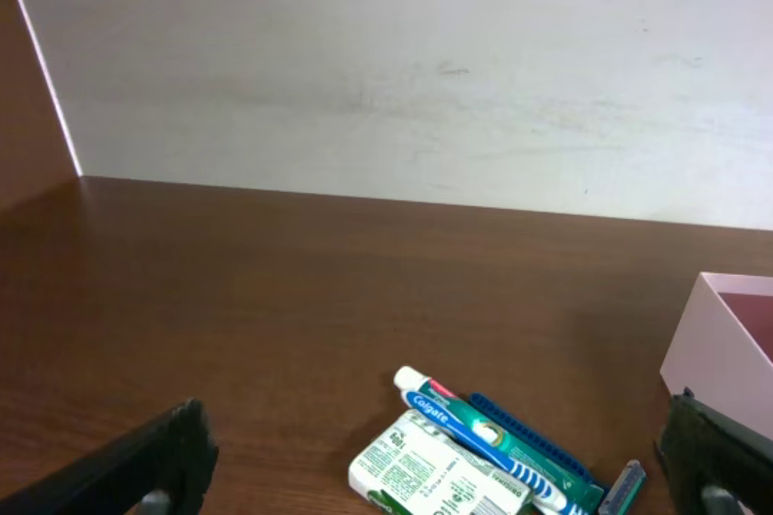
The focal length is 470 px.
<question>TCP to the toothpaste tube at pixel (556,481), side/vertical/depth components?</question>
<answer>right: 7 cm / down: 15 cm / forward: 11 cm</answer>
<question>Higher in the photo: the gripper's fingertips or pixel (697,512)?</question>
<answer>the gripper's fingertips</answer>
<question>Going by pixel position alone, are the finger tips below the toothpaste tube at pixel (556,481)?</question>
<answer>no</answer>
